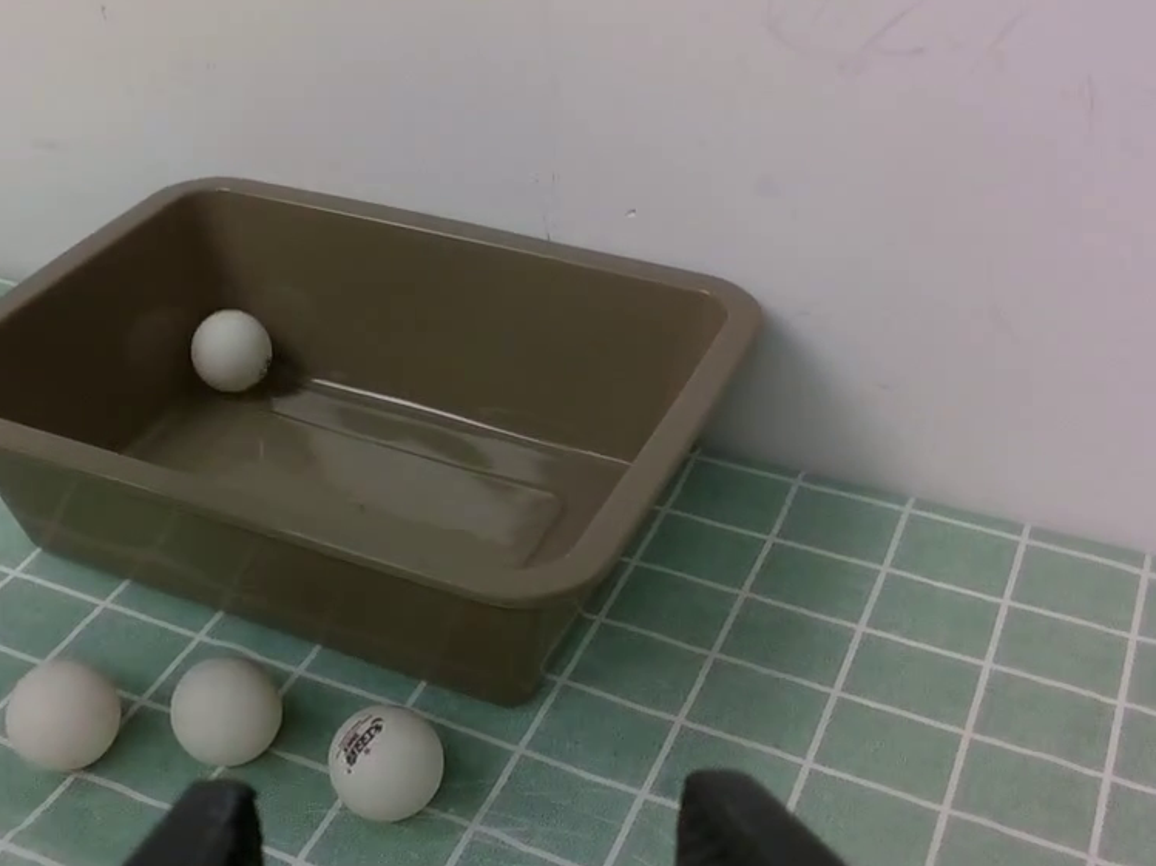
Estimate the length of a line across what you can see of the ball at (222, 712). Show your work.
True span ≈ 4.0 cm
Endpoints: (170, 712), (281, 712)
Span in pixels = 281 − 170 = 111 px
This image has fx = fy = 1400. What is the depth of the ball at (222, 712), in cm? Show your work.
Distance = focal length × true span / span in pixels = 1400 × 4.0 / 111 = 50.5 cm
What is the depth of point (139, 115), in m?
0.708
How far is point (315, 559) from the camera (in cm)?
51.1
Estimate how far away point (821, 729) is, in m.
0.528
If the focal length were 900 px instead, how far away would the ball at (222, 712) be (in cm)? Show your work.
Distance = focal length × true span / span in pixels = 900 × 4.0 / 111 = 32.4 cm
